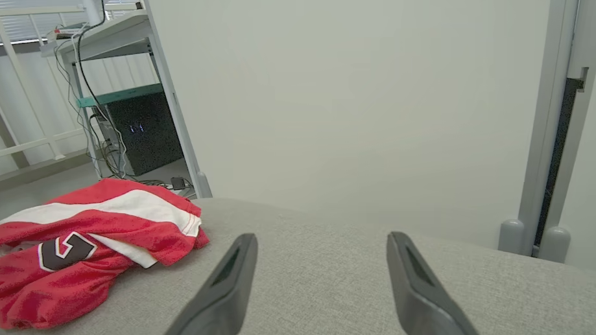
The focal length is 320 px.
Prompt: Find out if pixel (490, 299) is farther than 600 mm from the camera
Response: no

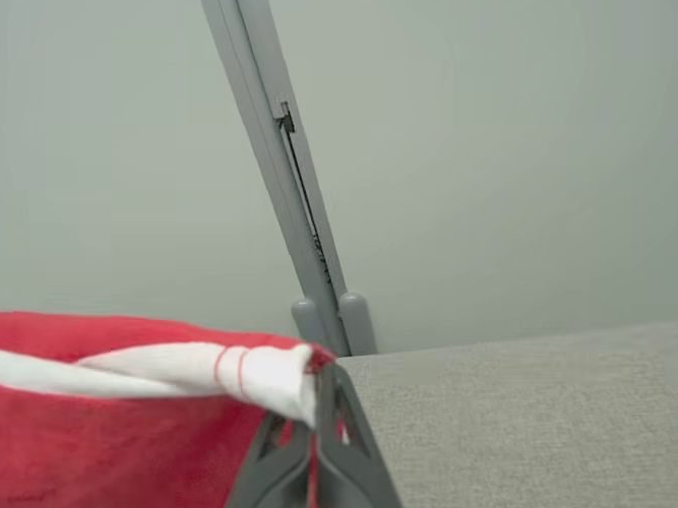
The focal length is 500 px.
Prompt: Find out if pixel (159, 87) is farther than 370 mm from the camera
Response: yes

